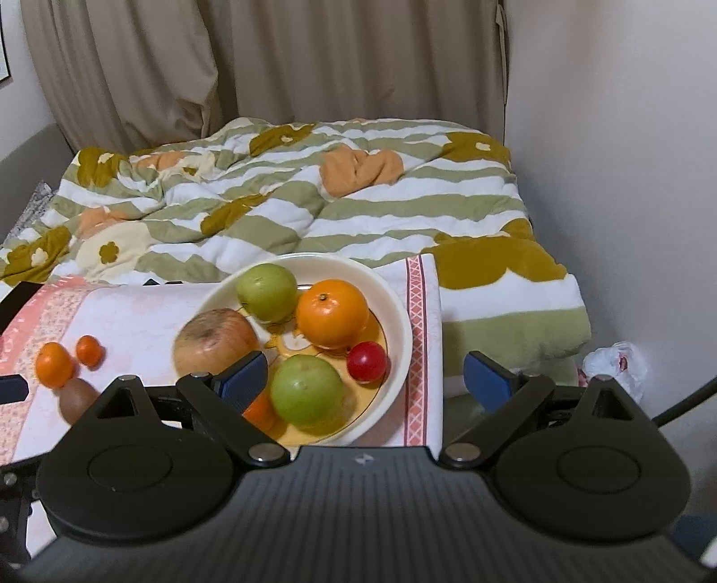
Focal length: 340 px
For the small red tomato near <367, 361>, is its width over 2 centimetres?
Yes

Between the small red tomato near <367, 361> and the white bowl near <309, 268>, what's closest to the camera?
The small red tomato

